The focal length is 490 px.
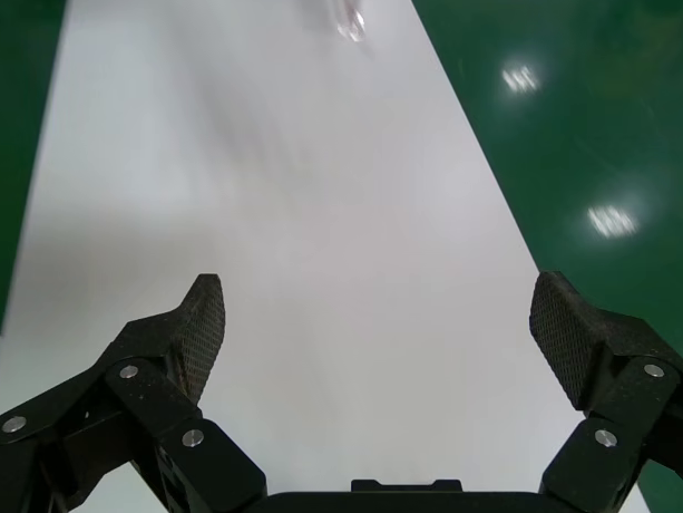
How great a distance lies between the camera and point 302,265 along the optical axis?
555mm

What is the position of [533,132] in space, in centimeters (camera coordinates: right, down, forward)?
(68.4, -44.3, 172.3)

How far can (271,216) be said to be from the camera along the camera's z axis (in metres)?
0.58

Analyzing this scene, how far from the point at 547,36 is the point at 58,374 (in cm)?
219.1

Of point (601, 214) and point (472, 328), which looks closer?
point (472, 328)

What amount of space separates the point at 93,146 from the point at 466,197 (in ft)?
1.56

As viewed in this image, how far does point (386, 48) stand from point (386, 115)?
0.14 m

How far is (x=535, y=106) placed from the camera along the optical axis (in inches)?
70.64

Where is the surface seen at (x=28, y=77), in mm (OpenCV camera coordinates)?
(-997, -570, 1560)

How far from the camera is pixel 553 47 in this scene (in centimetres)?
198.9

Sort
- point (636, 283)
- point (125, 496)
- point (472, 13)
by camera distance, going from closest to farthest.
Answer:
point (125, 496) → point (636, 283) → point (472, 13)

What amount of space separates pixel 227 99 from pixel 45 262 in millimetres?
308

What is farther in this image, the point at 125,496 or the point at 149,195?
the point at 149,195

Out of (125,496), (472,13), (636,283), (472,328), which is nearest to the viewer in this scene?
(125,496)

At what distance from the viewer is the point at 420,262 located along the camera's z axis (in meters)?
0.57

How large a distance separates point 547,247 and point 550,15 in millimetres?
1250

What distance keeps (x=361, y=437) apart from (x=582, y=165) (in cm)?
151.1

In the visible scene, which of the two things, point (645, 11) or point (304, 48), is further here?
point (645, 11)

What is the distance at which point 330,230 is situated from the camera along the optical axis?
582 mm

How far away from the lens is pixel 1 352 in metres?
0.47

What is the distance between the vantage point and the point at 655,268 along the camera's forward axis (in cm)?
144.0

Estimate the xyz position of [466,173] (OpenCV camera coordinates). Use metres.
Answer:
(0.167, -0.111, 0.648)

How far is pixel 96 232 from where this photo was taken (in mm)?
549
